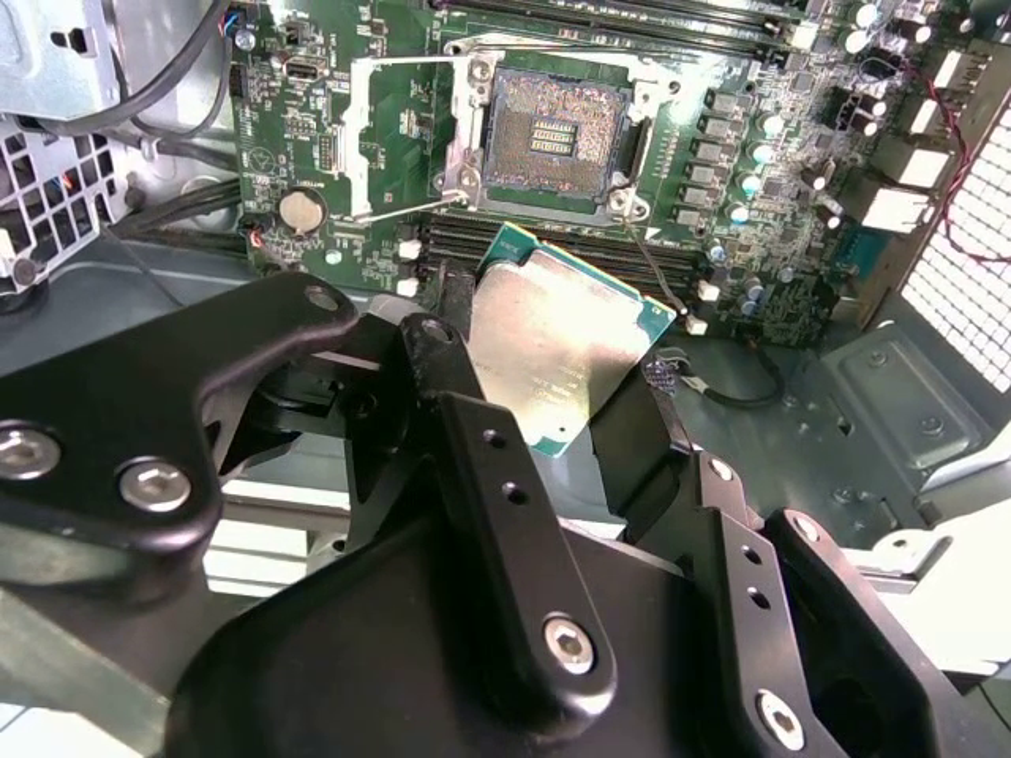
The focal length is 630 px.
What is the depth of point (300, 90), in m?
0.271
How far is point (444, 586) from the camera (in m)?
0.073
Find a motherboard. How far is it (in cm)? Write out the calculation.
Location: (743, 149)
Edge pixels: (240, 172), (940, 172)
Size in pixels = 940 - 240 = 700 px
Real size ~ 30.7 cm
Distance from the camera = focal length * real size / size in pixels = 630 * 30.7 / 700 = 27.6 cm
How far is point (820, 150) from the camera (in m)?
0.279
